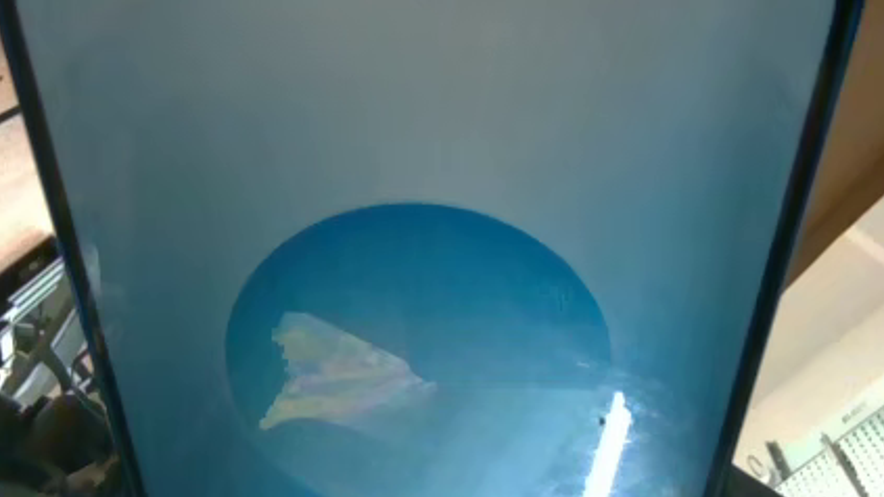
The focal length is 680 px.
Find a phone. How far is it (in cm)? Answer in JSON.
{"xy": [427, 113], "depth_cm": 6.9}
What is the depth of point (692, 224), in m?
0.074
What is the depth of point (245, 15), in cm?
6.5
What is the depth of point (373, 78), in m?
0.067
